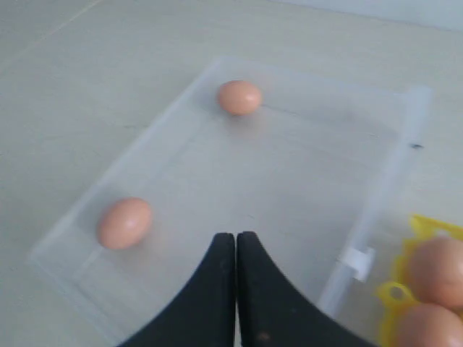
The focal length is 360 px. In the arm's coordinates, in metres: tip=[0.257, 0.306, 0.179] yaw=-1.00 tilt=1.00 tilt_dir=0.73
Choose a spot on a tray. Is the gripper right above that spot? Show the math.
Tray: at (429, 228)
Going straight down, the gripper lands: below the picture
Offset right in the picture ≈ 0.126 m
Offset up in the picture ≈ 0.085 m
Picture right, in the arm's axes = (cos(yaw), sin(yaw)) = (cos(-1.00), sin(-1.00)) = (0.540, -0.841)
Picture up, in the arm's axes = (-sin(yaw), cos(yaw)) = (0.841, 0.540)
Move = offset right · picture right + offset up · picture up = 0.126 · (0.540, -0.841) + 0.085 · (0.841, 0.540) = (0.140, -0.060) m
Goal = tip + move = (0.257, 0.306) + (0.140, -0.060) = (0.397, 0.246) m
Distance to move = √(0.140² + (-0.060)²) = 0.152 m
Lined up (within 0.02 m)? 0.152 ≥ 0.02, so no
